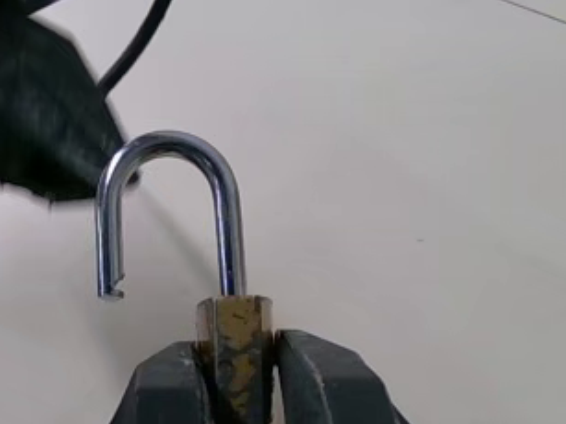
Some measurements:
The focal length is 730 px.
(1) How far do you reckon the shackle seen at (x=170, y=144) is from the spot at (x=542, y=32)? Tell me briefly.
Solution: About 32.6 cm, straight-line.
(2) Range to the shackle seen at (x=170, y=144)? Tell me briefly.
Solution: About 10.8 cm.
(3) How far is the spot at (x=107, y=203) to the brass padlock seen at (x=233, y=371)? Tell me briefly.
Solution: Close to 3.3 cm.
